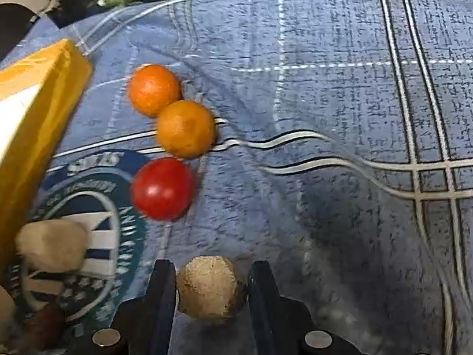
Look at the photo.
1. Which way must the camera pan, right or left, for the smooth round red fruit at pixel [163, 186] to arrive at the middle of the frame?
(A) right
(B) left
B
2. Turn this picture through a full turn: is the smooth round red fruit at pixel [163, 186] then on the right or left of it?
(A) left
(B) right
A
